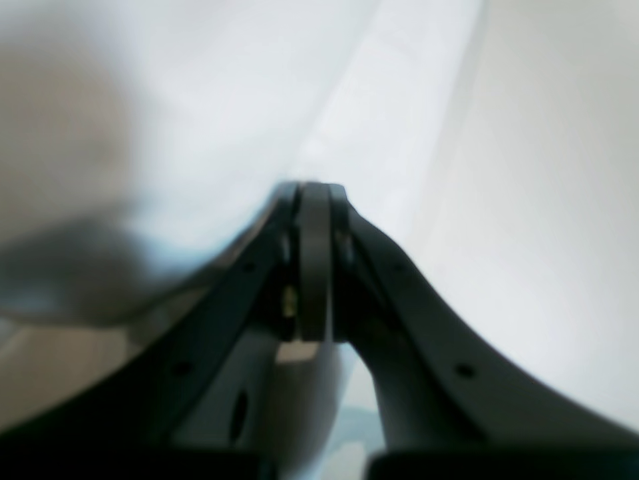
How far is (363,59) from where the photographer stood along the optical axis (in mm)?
162

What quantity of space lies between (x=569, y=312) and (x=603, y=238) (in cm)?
4.0

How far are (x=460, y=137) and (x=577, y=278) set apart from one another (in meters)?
0.089

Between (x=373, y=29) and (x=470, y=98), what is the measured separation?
0.056 meters

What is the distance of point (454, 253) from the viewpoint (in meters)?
0.169

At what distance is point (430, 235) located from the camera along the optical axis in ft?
0.549

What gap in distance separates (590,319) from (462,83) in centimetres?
12.9

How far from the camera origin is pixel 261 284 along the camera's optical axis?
0.079 metres

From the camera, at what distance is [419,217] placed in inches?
6.54

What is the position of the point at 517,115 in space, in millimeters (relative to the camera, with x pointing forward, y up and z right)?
(175, 60, 95)

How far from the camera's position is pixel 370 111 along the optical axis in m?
0.163

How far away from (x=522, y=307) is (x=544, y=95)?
0.339 feet

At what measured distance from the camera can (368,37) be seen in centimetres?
16.3

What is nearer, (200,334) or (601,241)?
(200,334)

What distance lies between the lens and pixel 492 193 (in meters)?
0.172

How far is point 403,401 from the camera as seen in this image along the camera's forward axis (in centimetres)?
7.1

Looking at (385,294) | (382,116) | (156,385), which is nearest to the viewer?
(156,385)

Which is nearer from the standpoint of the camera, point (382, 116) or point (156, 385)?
point (156, 385)

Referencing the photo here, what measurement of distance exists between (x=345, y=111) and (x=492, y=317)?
11.6 cm

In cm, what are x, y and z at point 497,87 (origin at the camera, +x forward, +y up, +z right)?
(17.4, 7.3, 8.6)

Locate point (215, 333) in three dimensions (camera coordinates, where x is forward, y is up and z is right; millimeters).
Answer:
(65, -17, -19)

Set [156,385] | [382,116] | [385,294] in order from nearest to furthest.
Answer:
[156,385] < [385,294] < [382,116]
